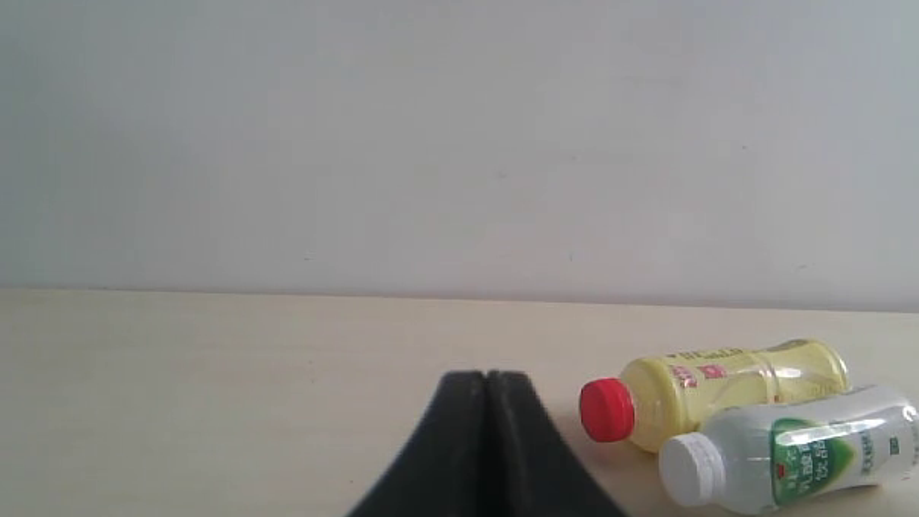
Right now, the white bottle at (755, 459) is 0.367 meters from the gripper tips.
Getting the fingertips onto the green label at (810, 452) requires moving 0.191 meters to the right, 0.209 meters down and 0.271 meters forward.
I need to move sideways to line up with the red cap at (606, 409), and the move is 0.078 meters to the right.
For alignment with the yellow bottle at (661, 399), the direction of travel is right.
